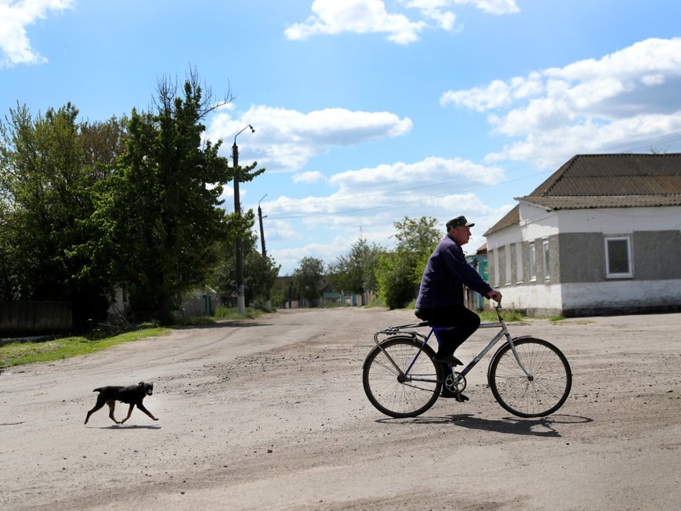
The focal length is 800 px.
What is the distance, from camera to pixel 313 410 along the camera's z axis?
8661mm

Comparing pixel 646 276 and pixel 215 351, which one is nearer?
pixel 215 351

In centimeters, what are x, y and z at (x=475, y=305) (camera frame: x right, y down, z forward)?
(695, 257, 4149)

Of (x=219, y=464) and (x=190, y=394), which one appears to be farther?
(x=190, y=394)

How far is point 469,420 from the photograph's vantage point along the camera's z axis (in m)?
7.73

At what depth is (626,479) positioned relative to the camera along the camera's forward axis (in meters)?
5.50

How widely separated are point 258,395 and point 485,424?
3.42 metres

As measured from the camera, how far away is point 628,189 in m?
34.0

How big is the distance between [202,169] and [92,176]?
7.00 m

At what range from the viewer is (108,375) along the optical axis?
1364cm

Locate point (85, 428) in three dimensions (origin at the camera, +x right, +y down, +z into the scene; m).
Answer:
(-2.56, 1.73, 7.99)

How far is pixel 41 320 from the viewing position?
34700mm

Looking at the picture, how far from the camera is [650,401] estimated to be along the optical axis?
27.9 feet

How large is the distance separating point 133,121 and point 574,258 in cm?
1909

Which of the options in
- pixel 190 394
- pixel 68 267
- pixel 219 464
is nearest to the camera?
pixel 219 464

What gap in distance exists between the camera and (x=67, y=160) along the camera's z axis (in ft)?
122

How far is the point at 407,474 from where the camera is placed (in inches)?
226

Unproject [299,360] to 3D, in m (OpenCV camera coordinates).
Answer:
(-0.74, 1.91, 14.50)

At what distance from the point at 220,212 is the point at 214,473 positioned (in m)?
30.4

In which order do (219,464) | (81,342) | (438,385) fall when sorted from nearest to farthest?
(219,464) → (438,385) → (81,342)

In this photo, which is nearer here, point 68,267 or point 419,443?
point 419,443

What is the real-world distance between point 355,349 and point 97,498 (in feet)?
37.7

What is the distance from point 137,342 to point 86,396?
515 inches
